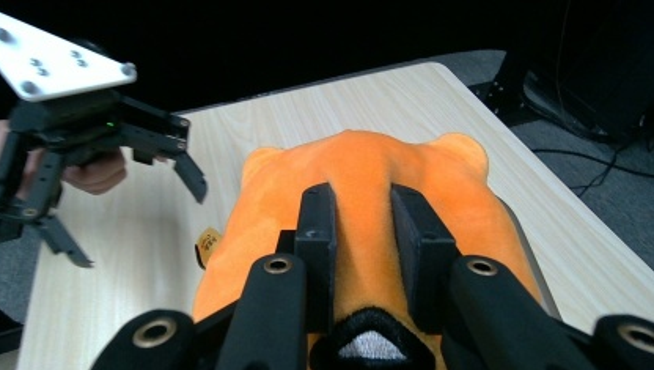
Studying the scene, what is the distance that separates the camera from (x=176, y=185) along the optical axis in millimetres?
422

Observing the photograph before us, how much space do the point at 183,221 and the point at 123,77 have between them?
0.191 meters

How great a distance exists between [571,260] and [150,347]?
0.425 m

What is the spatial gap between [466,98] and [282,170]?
0.497 metres

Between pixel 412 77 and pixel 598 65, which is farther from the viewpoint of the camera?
pixel 598 65

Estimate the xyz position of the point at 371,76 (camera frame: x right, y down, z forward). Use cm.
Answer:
(7.4, -18.1, 56.9)

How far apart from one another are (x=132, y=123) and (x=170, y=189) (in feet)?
0.505

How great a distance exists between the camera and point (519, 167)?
0.445m

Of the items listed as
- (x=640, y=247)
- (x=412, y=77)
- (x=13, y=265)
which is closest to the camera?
(x=412, y=77)

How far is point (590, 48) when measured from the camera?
130.3 centimetres

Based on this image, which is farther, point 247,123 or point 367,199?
point 247,123

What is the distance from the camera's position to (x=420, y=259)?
7.0 cm

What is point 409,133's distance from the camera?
1.583 ft

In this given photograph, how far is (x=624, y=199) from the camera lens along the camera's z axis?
129.7 cm

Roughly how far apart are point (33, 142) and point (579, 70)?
1.719m

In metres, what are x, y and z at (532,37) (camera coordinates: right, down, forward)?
(0.812, -0.585, 1.347)

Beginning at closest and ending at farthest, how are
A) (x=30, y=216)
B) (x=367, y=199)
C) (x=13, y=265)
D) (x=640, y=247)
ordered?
(x=367, y=199) → (x=30, y=216) → (x=13, y=265) → (x=640, y=247)

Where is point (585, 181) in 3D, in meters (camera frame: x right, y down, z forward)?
(1.033, -0.013, 1.360)

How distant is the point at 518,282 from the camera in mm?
62

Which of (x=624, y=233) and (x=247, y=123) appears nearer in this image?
(x=247, y=123)

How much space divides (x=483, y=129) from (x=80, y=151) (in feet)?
1.556

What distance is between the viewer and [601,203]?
128.6cm

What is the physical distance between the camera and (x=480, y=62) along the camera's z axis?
170.6 centimetres
